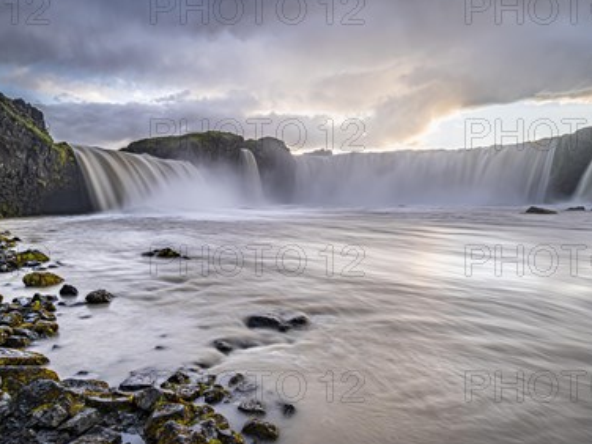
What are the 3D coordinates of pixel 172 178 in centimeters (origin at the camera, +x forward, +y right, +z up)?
(3468, -1052, 366)

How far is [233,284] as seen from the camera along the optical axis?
22.1ft

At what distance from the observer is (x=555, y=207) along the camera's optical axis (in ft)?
129

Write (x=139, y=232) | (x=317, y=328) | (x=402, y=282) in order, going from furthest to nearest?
(x=139, y=232)
(x=402, y=282)
(x=317, y=328)

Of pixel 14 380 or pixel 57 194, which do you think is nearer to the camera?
pixel 14 380

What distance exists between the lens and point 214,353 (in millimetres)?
3769

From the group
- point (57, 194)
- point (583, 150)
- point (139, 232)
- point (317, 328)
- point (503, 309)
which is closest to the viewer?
point (317, 328)

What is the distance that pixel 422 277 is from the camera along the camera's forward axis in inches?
302

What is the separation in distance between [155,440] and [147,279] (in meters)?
4.95

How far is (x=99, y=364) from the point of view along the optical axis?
3.39m

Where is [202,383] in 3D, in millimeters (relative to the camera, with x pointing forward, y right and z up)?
(3038, -706, -1226)

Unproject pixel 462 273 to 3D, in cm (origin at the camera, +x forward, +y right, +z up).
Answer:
(808, 339, -105)

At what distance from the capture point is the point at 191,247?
37.6ft

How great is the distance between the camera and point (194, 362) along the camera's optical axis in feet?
11.6

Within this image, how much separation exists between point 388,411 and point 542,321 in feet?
10.6

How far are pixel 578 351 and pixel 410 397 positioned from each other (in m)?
2.21

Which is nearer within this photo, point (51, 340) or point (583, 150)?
point (51, 340)

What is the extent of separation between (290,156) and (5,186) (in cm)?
4357

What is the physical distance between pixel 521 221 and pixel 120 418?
25243mm

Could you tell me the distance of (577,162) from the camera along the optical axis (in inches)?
1712

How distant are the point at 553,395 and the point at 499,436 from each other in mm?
867

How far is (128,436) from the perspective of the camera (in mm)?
2329

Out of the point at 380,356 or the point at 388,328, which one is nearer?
the point at 380,356
